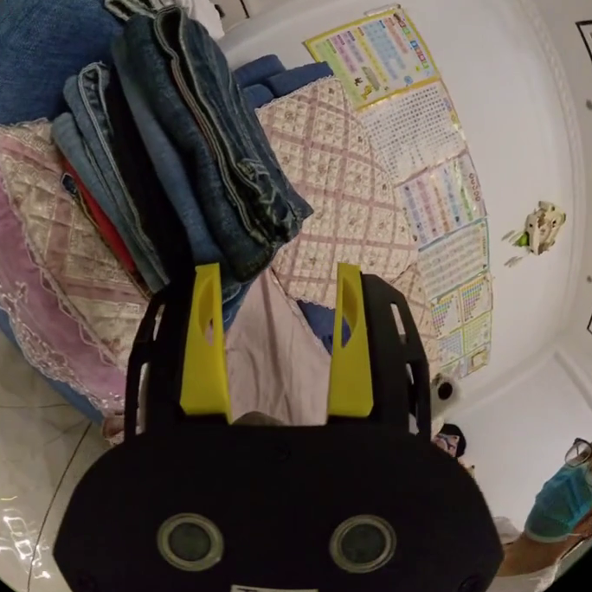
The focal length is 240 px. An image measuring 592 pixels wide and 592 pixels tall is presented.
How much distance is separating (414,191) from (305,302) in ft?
7.052

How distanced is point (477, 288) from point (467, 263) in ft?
2.002

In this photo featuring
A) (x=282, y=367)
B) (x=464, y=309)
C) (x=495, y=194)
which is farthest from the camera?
(x=464, y=309)

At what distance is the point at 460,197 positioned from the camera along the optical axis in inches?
110.54

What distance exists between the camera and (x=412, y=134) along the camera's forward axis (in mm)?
2440

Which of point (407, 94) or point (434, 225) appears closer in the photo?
point (407, 94)

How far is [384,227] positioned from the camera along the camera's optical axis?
222.1 cm

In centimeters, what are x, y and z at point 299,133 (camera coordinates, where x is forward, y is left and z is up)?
(169.0, -4.8, 130.4)

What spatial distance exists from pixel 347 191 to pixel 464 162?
2141 mm

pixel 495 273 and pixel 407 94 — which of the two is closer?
pixel 407 94

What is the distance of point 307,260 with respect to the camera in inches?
80.46

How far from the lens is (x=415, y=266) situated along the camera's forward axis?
266.4 cm

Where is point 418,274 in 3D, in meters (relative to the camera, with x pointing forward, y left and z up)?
(2.671, -1.446, 0.218)

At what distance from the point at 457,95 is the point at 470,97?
8.71 inches

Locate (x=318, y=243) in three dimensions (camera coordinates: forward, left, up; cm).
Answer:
(201.5, -19.0, 43.7)

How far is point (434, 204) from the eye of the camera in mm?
2896

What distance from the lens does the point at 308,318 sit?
222.6 centimetres

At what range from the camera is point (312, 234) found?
1.973m

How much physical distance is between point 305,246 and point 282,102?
1.230 meters

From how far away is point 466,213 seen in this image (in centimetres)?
291.5

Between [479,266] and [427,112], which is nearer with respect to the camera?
[427,112]

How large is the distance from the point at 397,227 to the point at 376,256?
38.6 centimetres

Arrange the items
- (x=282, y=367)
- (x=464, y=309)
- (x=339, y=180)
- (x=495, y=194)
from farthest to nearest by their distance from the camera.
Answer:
(x=464, y=309) → (x=495, y=194) → (x=339, y=180) → (x=282, y=367)
